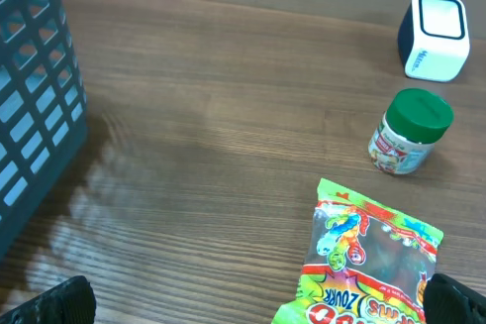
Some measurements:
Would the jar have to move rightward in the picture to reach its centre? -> no
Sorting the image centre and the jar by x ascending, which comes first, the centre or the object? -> the centre
